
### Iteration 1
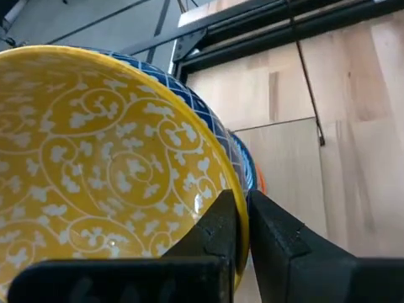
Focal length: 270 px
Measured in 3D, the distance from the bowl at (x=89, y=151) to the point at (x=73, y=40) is 3553 mm.
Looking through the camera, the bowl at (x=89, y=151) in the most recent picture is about 148 mm away.

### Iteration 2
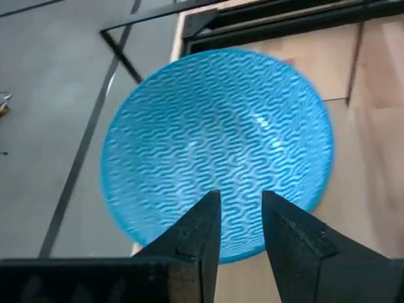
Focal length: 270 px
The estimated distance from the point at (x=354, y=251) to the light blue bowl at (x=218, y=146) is 116 mm.
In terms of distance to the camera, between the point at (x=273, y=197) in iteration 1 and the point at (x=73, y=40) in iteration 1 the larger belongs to the point at (x=73, y=40) in iteration 1.
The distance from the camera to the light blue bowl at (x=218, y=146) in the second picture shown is 170 mm.
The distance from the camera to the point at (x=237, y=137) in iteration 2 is 166 mm.
